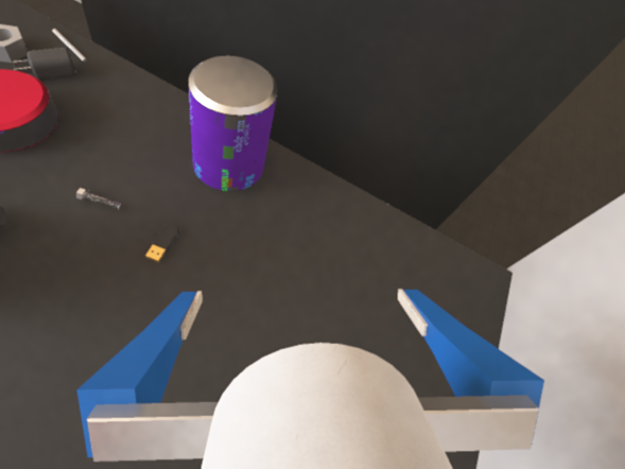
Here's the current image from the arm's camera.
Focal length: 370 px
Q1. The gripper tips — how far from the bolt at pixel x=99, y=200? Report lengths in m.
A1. 0.247 m

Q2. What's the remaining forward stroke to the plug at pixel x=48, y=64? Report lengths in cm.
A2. 27.1 cm

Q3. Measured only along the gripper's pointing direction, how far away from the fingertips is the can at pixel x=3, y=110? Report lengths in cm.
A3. 19.5 cm

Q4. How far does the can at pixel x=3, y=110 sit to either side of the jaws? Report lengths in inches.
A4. 10.3 in left

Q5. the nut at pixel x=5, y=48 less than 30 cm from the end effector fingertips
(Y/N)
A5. N

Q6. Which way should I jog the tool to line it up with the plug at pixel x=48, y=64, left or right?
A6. left

